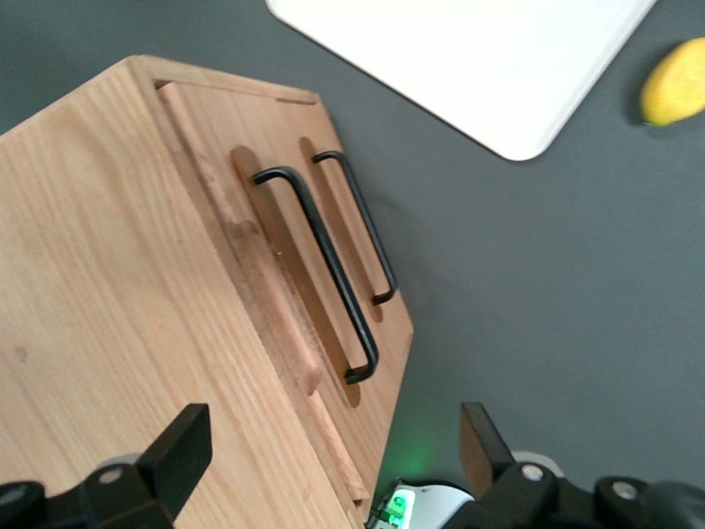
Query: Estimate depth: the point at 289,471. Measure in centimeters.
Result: I'd say 28.0 cm.
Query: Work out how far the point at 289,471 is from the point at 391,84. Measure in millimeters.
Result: It's about 427 mm.
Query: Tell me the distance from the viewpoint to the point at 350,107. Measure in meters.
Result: 0.530 m from the camera.
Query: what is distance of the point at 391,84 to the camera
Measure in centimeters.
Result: 50.5 cm.
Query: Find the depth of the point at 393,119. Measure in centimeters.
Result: It's 52.1 cm away.
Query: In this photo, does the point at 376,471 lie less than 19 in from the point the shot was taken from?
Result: yes
